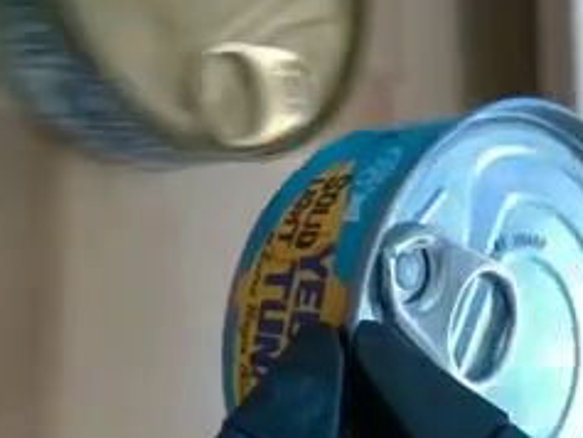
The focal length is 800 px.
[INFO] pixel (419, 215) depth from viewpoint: 13.1 centimeters
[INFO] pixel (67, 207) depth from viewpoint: 16.3 centimeters
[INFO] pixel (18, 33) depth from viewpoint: 14.7 centimeters
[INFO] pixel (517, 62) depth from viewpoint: 31.5 centimeters
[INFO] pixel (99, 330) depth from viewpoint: 16.7 centimeters
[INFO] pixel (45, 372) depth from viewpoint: 15.7 centimeters
